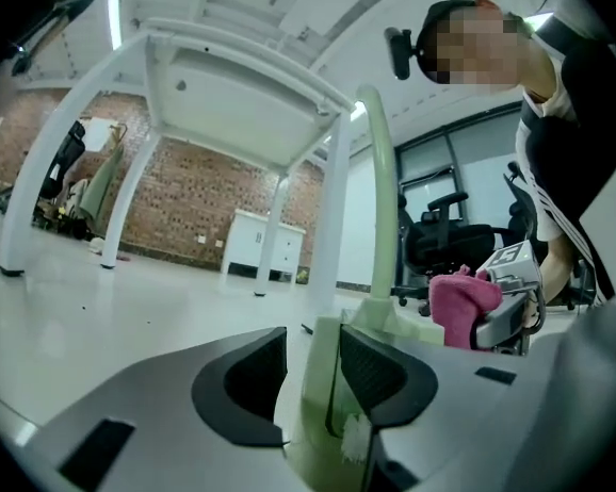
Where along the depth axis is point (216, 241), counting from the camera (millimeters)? Approx. 2098 millimeters
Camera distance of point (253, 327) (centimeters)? Approx. 34.7 centimeters
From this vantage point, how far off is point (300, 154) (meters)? Approx. 0.721 meters
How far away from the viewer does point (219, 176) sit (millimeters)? Approx. 2147 millimeters
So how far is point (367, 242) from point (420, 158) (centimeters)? Approx. 172.2 centimeters
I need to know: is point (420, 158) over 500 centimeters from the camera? No
